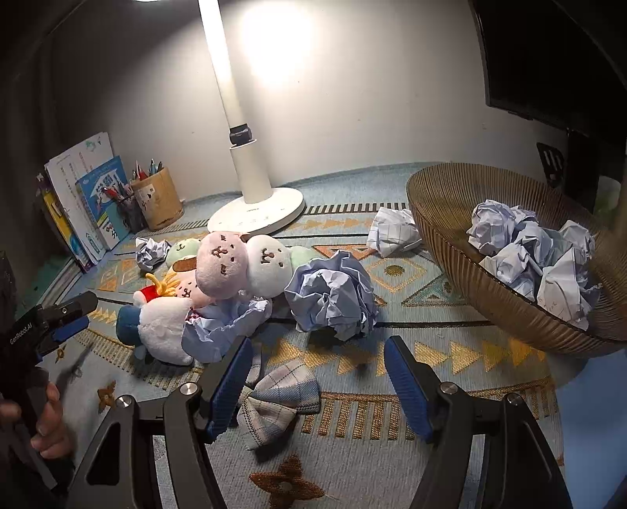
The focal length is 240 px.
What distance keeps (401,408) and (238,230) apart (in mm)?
283

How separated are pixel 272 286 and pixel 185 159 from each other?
439mm

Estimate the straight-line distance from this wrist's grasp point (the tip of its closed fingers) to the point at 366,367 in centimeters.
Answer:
5.0

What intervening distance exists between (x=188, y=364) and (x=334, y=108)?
0.401 m

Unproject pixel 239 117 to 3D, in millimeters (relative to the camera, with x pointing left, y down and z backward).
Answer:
(117, -242, -294)

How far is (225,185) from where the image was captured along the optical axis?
454mm

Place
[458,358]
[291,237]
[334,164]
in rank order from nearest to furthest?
1. [458,358]
2. [291,237]
3. [334,164]

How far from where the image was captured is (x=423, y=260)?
0.229 metres

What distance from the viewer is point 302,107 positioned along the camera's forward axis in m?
0.327

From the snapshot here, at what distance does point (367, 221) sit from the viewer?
0.303m

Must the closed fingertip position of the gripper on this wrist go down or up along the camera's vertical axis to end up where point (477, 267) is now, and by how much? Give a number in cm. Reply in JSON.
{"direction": "up", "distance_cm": 4.2}

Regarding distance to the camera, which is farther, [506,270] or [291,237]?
[291,237]

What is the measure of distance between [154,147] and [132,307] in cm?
46.4

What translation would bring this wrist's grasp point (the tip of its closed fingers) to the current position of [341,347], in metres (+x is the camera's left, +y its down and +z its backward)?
(-0.017, 0.015, -0.044)

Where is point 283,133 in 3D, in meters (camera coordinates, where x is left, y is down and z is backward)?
(0.058, -0.251, -0.364)

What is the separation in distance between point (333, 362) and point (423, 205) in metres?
0.166

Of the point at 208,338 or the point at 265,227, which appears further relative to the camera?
the point at 265,227

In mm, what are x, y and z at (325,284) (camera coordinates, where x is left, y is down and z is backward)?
(-5, 4, -150)

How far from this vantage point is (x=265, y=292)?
0.583 feet

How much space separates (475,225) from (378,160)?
0.230m

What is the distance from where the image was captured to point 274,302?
22.0 centimetres

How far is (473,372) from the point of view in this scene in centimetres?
13.3

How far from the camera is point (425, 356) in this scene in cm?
15.3

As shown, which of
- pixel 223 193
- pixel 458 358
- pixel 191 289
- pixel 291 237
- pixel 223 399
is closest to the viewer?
pixel 223 399

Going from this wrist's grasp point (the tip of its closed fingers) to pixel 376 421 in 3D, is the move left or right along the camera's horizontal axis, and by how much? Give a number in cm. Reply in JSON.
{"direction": "right", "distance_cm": 3.5}

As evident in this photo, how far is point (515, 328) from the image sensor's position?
0.099 m

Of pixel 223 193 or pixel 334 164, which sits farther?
pixel 223 193
